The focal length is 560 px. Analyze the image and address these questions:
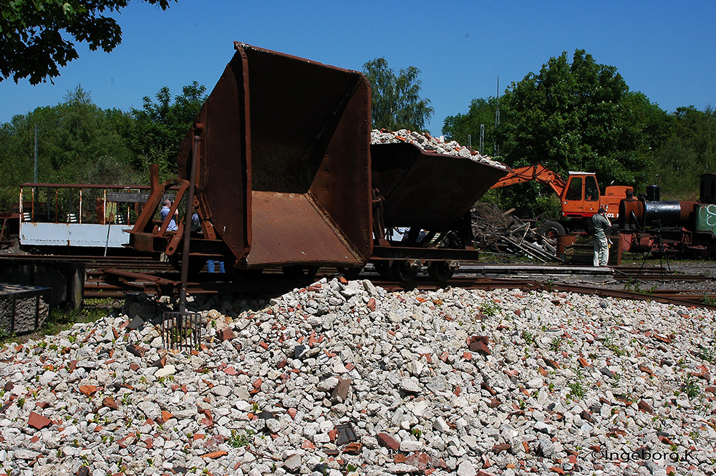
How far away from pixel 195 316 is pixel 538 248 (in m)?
15.9

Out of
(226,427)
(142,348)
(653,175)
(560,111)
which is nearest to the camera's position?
(226,427)

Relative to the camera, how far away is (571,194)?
21750mm

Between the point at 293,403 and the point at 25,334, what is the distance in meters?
3.40

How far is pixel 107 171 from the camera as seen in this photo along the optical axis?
2958 centimetres

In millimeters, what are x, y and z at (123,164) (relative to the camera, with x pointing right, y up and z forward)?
(-13103, 4121, 31484)

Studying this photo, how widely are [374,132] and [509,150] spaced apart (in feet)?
80.6

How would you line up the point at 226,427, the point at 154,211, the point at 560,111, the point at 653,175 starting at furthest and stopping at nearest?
the point at 653,175
the point at 560,111
the point at 154,211
the point at 226,427

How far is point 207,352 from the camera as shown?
4926mm

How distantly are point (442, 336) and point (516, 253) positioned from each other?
14.5 meters

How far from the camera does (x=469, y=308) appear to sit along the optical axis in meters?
6.44

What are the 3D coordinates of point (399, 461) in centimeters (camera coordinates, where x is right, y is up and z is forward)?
(28, -150, 379)

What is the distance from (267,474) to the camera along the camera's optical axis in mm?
3605

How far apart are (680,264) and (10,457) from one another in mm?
18340

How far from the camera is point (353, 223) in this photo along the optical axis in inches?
266

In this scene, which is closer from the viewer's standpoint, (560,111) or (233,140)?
(233,140)

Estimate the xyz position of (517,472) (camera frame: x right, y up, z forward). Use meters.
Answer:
(1.09, -1.61, 3.87)

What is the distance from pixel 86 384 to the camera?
14.5 ft

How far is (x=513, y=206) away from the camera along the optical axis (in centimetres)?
2938

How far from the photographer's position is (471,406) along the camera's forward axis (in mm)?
4477

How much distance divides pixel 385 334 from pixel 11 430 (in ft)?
9.64

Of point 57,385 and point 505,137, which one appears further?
point 505,137
